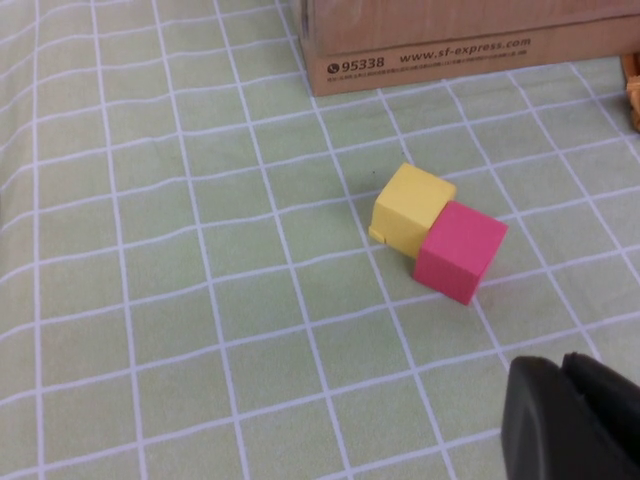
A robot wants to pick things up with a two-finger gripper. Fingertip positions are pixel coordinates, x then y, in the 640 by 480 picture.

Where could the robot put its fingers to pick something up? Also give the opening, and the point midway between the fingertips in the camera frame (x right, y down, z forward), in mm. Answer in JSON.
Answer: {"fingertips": [[363, 219], [498, 277]], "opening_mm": 86, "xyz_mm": [67, 0, 359]}

